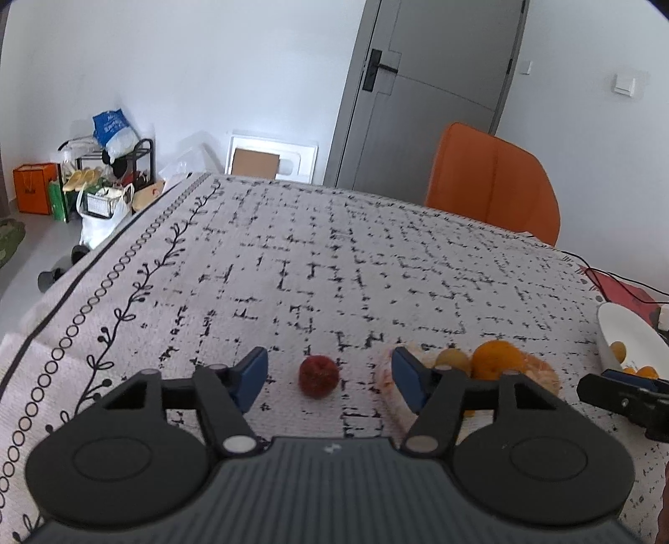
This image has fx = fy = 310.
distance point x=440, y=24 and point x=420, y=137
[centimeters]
Somewhere around 67.4 cm.
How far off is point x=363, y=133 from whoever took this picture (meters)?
About 1.490 m from the camera.
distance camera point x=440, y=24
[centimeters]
Point x=440, y=24 sits about 112.2 cm away.
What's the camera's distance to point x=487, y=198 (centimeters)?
Roughly 73.7 cm.
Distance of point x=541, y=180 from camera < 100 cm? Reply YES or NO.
YES
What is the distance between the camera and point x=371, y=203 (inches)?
Roughly 17.2 in.
